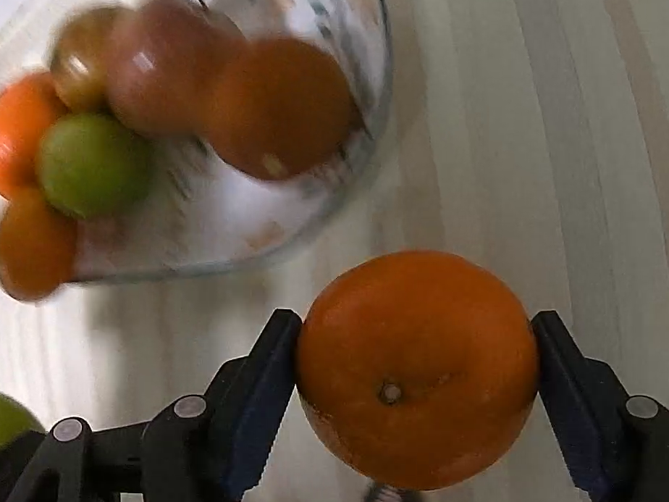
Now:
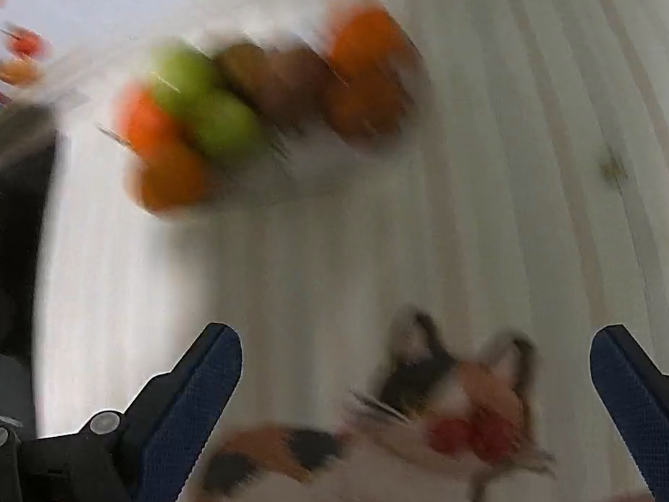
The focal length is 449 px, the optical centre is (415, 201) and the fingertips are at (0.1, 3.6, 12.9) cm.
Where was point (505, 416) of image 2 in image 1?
out of view
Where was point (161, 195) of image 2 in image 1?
[22, 277]
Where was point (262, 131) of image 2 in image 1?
[151, 163]
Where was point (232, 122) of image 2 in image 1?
[91, 166]
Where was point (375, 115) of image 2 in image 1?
[285, 144]
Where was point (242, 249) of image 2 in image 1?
[152, 342]
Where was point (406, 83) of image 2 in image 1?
[368, 65]
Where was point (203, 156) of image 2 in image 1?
[65, 218]
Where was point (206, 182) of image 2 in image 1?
[77, 255]
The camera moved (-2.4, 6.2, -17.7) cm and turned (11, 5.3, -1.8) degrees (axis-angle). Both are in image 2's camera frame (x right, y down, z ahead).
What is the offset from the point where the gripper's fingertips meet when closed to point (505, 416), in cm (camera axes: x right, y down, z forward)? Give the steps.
Match in image 1: out of view, so can't triangulate
Depth by eye ≈ 26.8 cm
Right of the camera ≈ 5.9 cm
Down from the camera ≈ 14.2 cm
From the fingertips = (right, down, depth) - fingertips = (5.9, 14.2, 26.8) - (0.1, 3.6, 12.9) = (5.8, 10.6, 13.9) cm
Between the fingers? no
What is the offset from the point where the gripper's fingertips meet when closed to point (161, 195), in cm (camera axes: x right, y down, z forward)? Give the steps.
Match in image 1: (22, 277)
Lens distortion: too large to triangulate
Depth by eye ≈ 30.2 cm
Right of the camera ≈ -19.3 cm
Down from the camera ≈ -0.5 cm
From the fingertips = (right, down, depth) - fingertips = (-19.3, -0.5, 30.2) - (0.1, 3.6, 12.9) = (-19.4, -4.1, 17.3) cm
Between the fingers? no
